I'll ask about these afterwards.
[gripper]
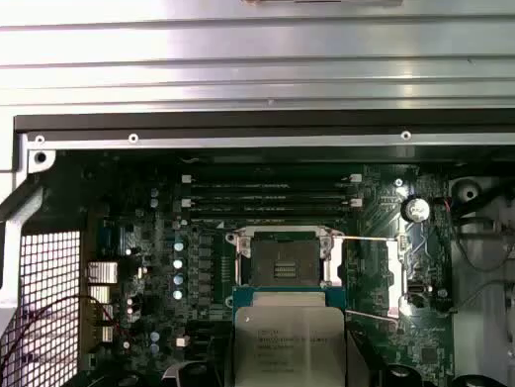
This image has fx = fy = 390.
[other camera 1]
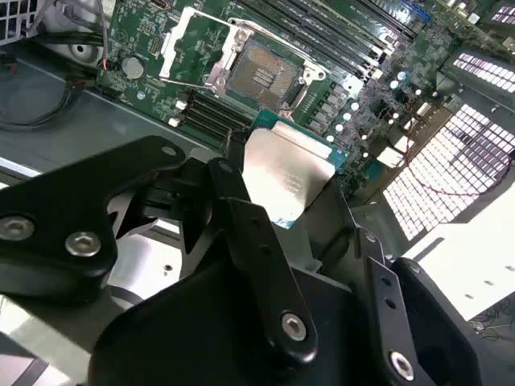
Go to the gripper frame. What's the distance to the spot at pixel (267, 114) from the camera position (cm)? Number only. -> 19.7
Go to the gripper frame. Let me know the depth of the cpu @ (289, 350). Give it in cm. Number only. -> 14.9
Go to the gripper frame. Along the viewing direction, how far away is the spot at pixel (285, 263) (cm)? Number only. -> 34.0
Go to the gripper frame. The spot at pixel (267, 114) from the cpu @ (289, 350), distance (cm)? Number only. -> 11.1
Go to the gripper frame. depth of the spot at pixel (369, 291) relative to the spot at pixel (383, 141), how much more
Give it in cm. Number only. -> 14.3
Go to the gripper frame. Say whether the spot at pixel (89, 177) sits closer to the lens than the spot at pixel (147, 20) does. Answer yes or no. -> Yes
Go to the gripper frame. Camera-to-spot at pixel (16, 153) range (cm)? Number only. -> 20.3
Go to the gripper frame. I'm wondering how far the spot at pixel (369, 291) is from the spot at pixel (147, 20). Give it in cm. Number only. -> 32.8
